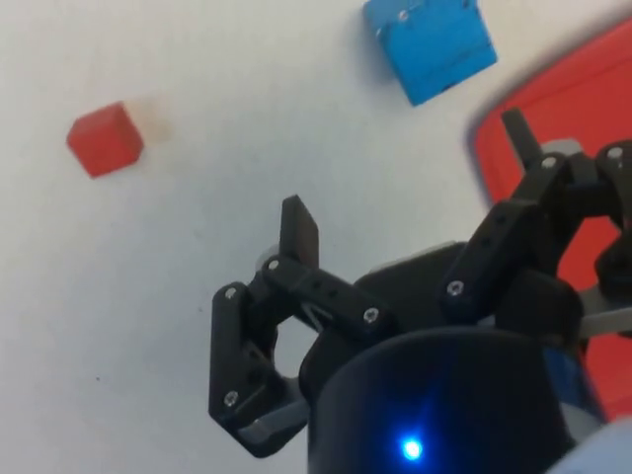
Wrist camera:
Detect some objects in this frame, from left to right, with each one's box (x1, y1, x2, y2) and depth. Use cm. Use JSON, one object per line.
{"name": "red cube", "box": [67, 103, 144, 178], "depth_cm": 34.6}
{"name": "blue cube", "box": [364, 0, 498, 106], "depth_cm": 30.6}
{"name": "red plastic tray", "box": [475, 20, 632, 417], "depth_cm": 37.9}

